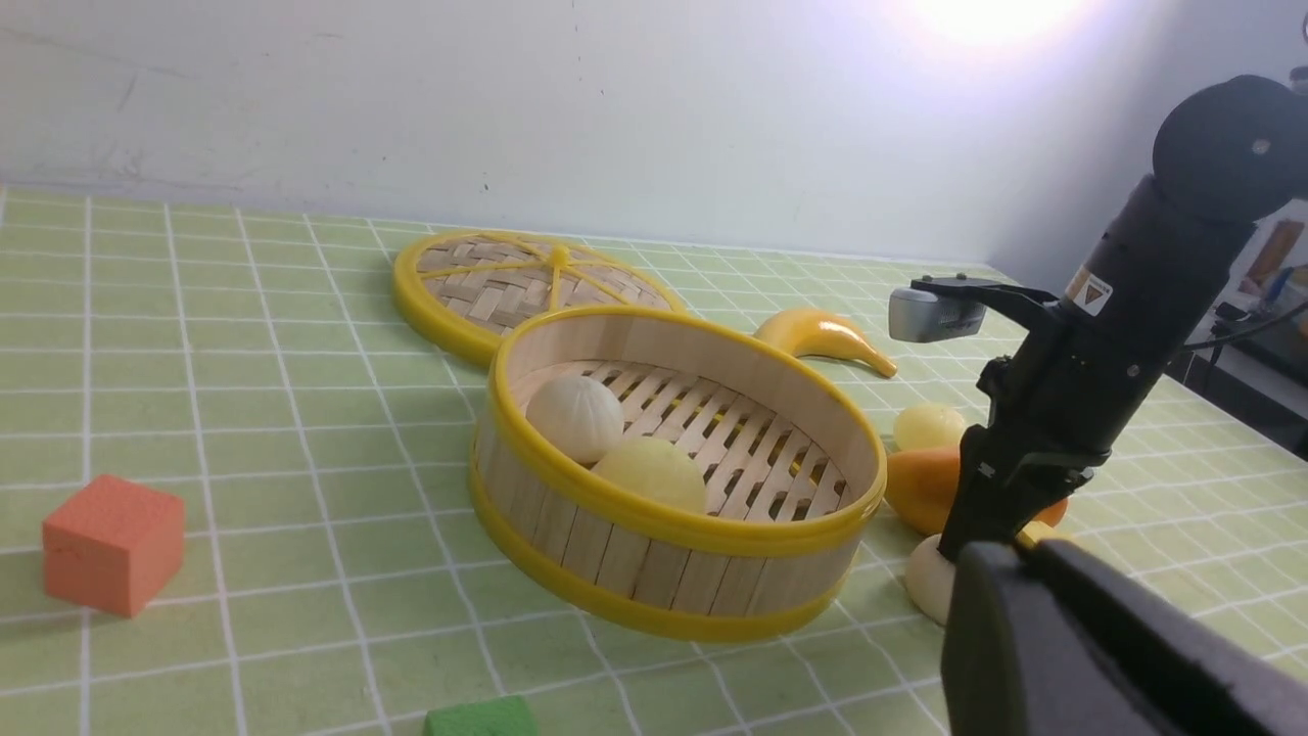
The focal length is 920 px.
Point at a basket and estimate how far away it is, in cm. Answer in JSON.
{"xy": [729, 573], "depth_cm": 41.3}
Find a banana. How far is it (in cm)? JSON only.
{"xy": [805, 330], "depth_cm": 72.5}
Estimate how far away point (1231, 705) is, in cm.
8.3
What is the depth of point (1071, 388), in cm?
42.8
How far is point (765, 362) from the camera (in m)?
0.580
